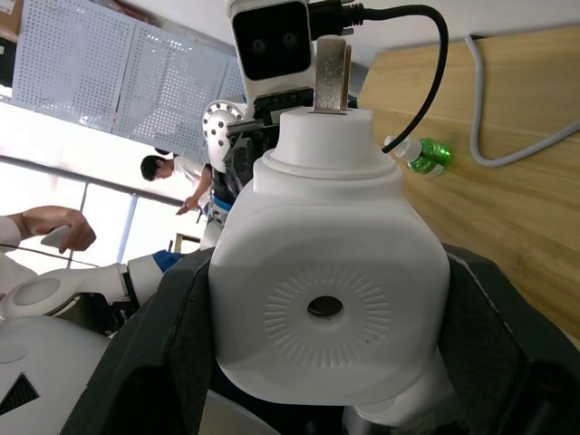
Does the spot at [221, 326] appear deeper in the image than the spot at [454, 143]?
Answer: no
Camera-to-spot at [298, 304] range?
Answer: I'd estimate 8.2cm.
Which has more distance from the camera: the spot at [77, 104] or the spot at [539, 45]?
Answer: The spot at [77, 104], it's more distant.
